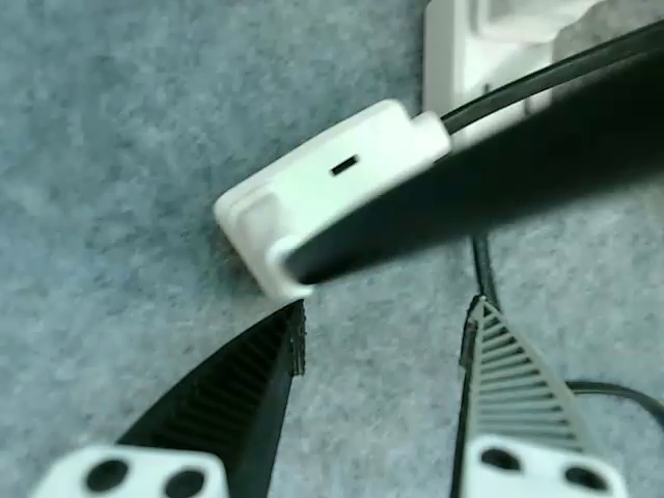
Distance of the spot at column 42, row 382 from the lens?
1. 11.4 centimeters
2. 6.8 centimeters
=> 1
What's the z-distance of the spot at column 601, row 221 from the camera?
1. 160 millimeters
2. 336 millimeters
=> 1
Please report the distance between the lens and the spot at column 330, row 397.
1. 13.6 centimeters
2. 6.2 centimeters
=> 1
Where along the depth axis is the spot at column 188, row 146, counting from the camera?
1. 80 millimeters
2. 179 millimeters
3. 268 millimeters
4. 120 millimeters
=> 4
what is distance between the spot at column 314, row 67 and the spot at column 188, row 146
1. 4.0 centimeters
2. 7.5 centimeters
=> 1
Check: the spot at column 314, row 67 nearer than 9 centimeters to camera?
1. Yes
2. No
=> 2
